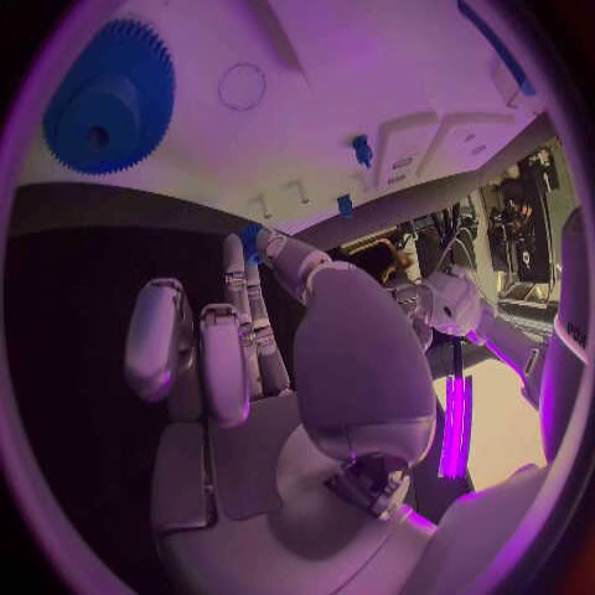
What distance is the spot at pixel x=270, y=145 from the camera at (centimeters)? 10.0 cm.
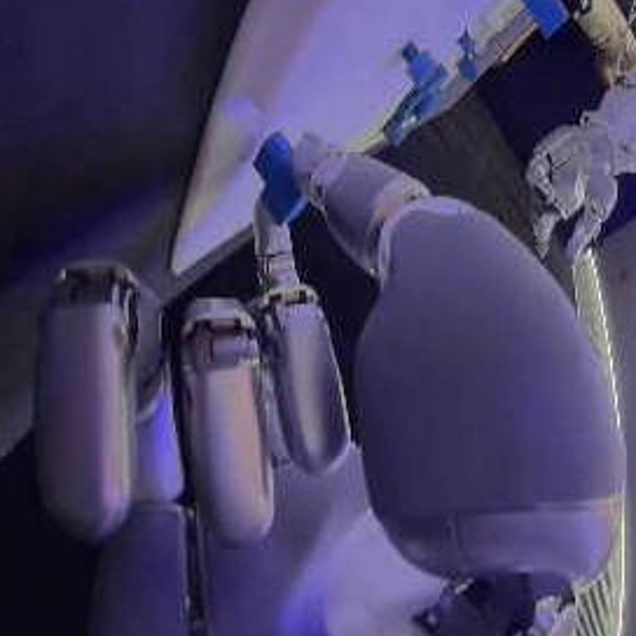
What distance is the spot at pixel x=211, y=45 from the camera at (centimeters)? 7.1 cm.
